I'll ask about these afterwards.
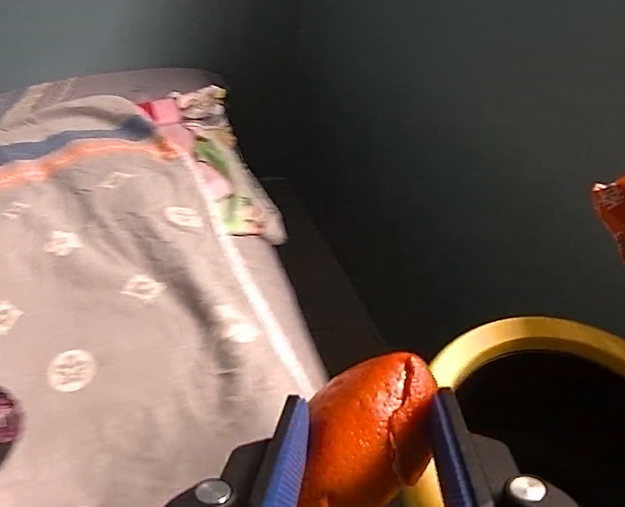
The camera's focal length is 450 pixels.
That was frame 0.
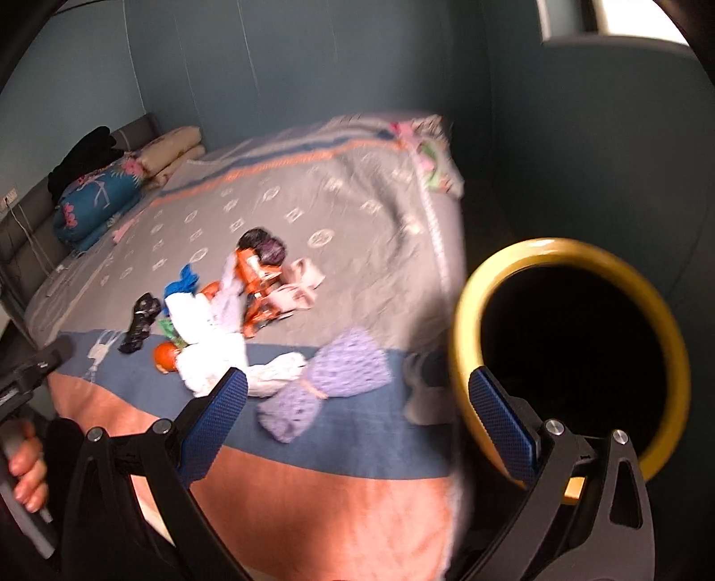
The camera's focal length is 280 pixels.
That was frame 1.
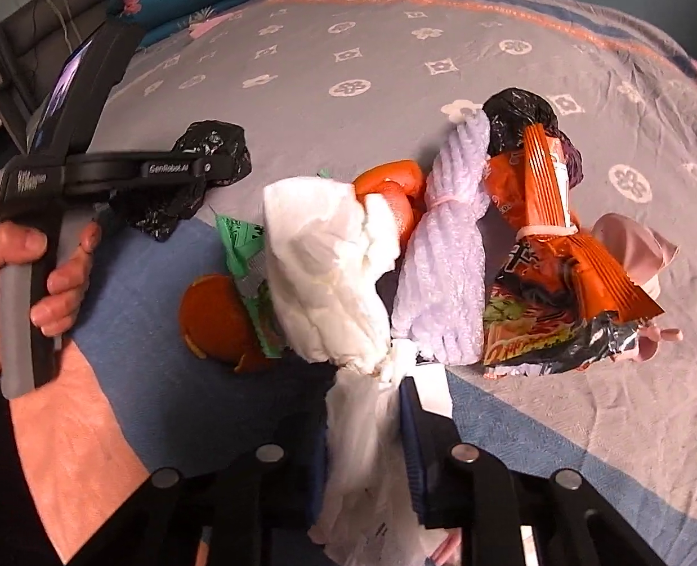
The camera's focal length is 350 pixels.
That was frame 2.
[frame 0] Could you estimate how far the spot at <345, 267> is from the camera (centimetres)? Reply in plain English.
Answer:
Seen from the camera, the spot at <345, 267> lies at a depth of 127.3 cm.
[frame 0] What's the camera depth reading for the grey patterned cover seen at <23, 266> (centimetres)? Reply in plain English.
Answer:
From where the picture was taken, the grey patterned cover seen at <23, 266> is about 44.2 cm away.
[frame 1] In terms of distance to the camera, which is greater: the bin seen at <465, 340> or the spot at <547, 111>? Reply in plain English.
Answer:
Of the two, the bin seen at <465, 340> and the spot at <547, 111>, the farther is the spot at <547, 111>.
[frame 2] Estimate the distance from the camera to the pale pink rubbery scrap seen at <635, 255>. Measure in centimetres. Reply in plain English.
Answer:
Relative to the camera, the pale pink rubbery scrap seen at <635, 255> sits at a depth of 12.6 cm.
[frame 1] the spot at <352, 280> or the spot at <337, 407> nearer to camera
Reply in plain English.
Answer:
Of the spot at <352, 280> and the spot at <337, 407>, the shallower in depth is the spot at <337, 407>.
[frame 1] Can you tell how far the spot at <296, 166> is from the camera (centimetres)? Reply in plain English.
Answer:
Measured from the camera, the spot at <296, 166> is 72.4 cm away.
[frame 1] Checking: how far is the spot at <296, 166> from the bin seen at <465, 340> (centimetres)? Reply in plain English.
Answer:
The vector from the spot at <296, 166> to the bin seen at <465, 340> has a length of 70.9 cm.
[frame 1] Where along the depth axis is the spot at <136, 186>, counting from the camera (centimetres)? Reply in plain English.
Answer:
In camera coordinates, the spot at <136, 186> has a depth of 117.2 cm.
